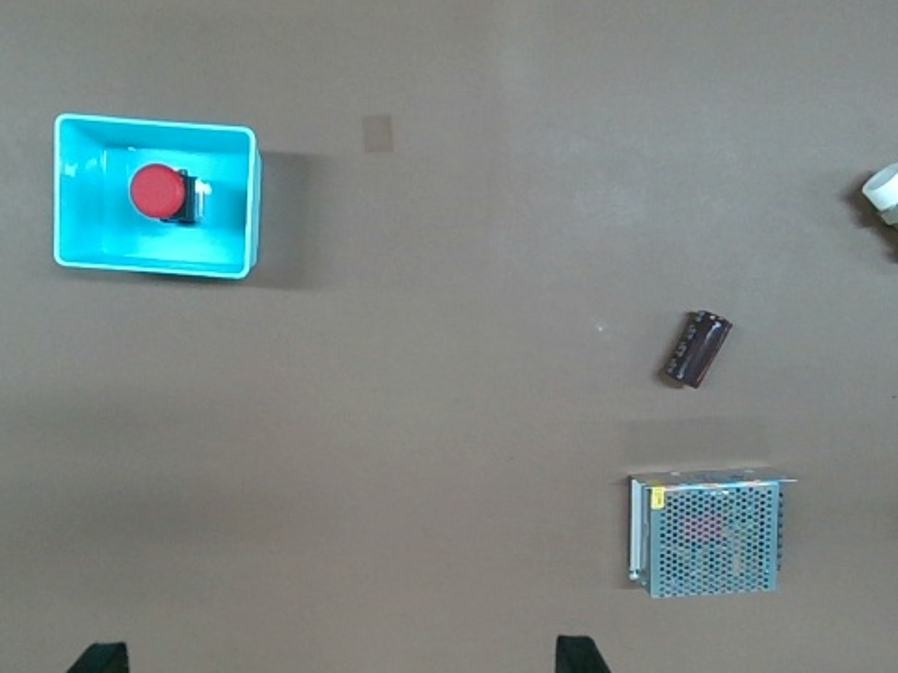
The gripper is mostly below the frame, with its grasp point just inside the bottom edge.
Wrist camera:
Measured from the fingertips, the red button seen at (157, 184) is 432 mm away.
